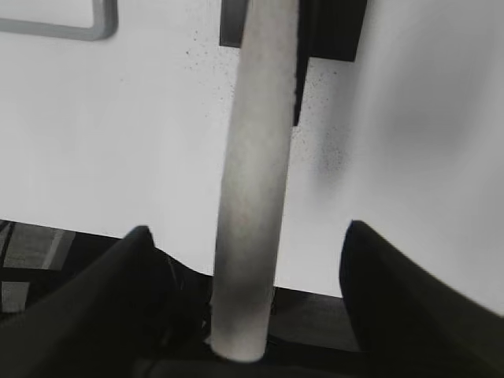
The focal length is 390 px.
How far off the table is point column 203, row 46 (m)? 0.000 m.
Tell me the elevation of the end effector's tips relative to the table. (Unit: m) 0.138 m.
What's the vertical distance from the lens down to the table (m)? 0.231 m.
